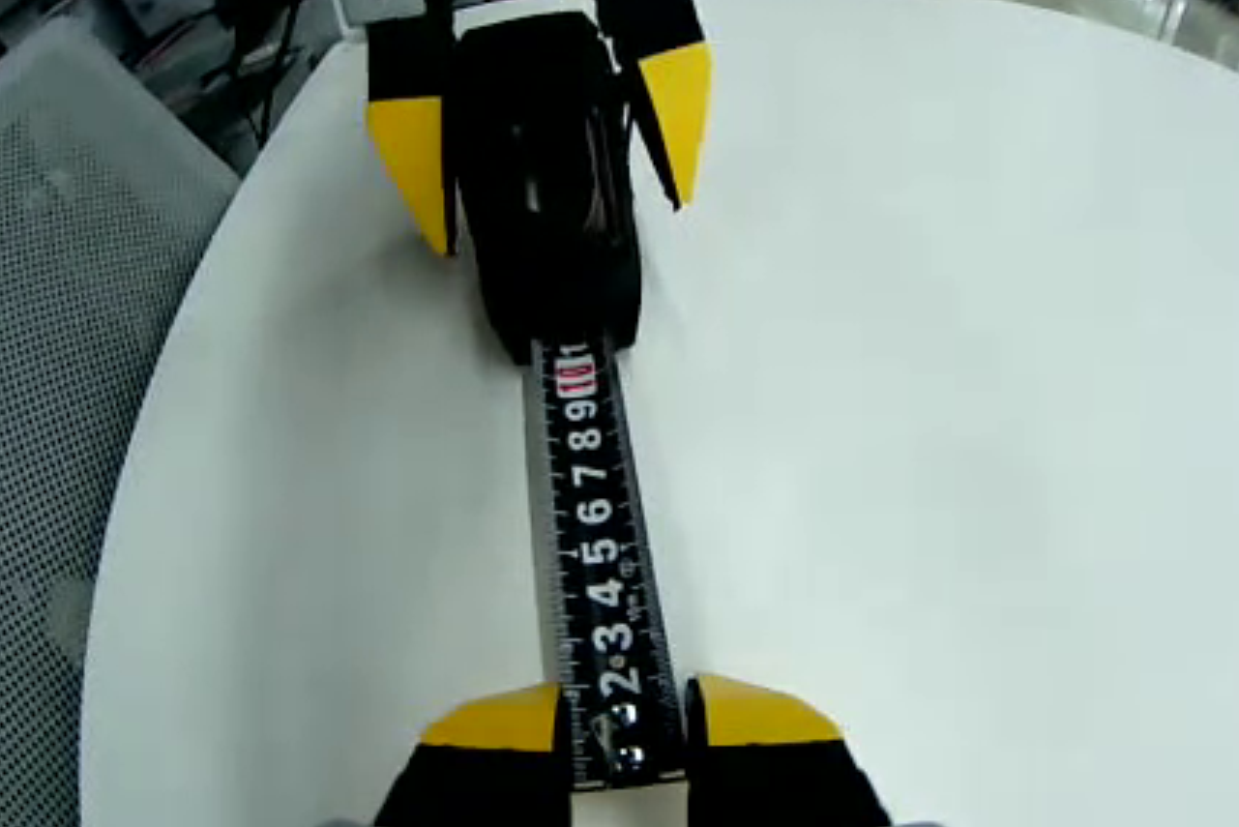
Question: Let's figure out how wide the tape measure is.
Answer: 2.4 centimeters

Question: In this picture, how far from the camera is the tape measure?
Answer: 12.0 centimeters

